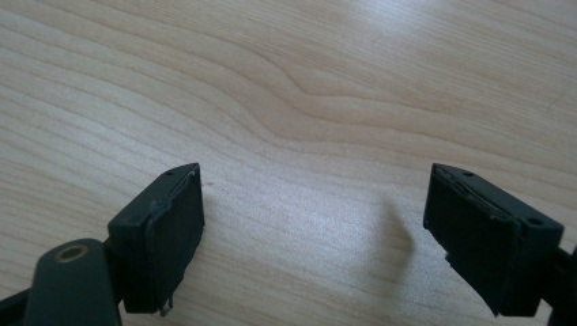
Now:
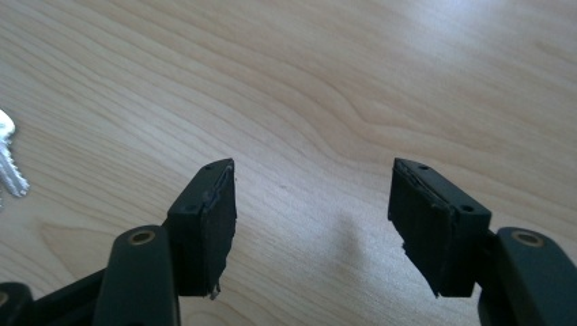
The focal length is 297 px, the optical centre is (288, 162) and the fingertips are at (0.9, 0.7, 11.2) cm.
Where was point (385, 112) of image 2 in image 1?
[329, 80]
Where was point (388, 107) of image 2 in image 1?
[332, 75]
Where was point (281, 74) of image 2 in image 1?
[199, 47]
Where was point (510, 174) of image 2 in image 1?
[474, 136]
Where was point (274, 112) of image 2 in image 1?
[193, 93]
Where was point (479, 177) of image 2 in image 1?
[442, 143]
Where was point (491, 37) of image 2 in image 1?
out of view
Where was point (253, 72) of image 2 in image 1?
[165, 49]
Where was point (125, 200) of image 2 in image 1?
out of view
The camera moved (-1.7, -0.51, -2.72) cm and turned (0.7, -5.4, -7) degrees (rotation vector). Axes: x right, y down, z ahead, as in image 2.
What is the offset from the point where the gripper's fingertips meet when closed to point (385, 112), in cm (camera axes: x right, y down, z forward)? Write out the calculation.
Match in image 1: (329, 80)
Lens distortion: small
With the camera's turn undone = (329, 80) rotated by (-0.7, 5.4, 7) degrees = (367, 90)
Parallax in y = 90 − 112 = -22 px
Pixels from centre = 90 − 162 = -72 px
Depth = (focal length × move down − pixels from centre × move ahead) ÷ parallax = (297 × (-0.51) − (-72) × (-2.72)) ÷ (-22) = (-151.47 − 195.84) ÷ (-22) = -347.31 ÷ (-22) = 15.8 cm
Right of the camera = (x − centre x) × depth ÷ focal length = (385 − 288) × 15.8 ÷ 297 = 5.2 cm
Down from the camera = (y − centre y) × depth ÷ focal length = (112 − 162) × 15.8 ÷ 297 = -2.7 cm
From the fingertips = (right, down, depth) − fingertips = (5.2, -2.7, 15.8) − (0.9, 0.7, 11.2) = (4.3, -3.4, 4.6) cm
Between the fingers? no
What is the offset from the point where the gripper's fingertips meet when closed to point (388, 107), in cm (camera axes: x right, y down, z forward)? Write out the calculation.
Match in image 1: (332, 75)
Lens distortion: small
With the camera's turn undone = (332, 75) rotated by (-0.7, 5.4, 7) degrees = (371, 85)
Parallax in y = 85 − 107 = -22 px
Pixels from centre = 85 − 162 = -77 px
Depth = (focal length × move down − pixels from centre × move ahead) ÷ parallax = (297 × (-0.51) − (-77) × (-2.72)) ÷ (-22) = (-151.47 − 209.44) ÷ (-22) = -360.91 ÷ (-22) = 16.4 cm
Right of the camera = (x − centre x) × depth ÷ focal length = (388 − 288) × 16.4 ÷ 297 = 5.5 cm
Down from the camera = (y − centre y) × depth ÷ focal length = (107 − 162) × 16.4 ÷ 297 = -3.0 cm
From the fingertips = (right, down, depth) − fingertips = (5.5, -3.0, 16.4) − (0.9, 0.7, 11.2) = (4.6, -3.7, 5.2) cm
Between the fingers? no
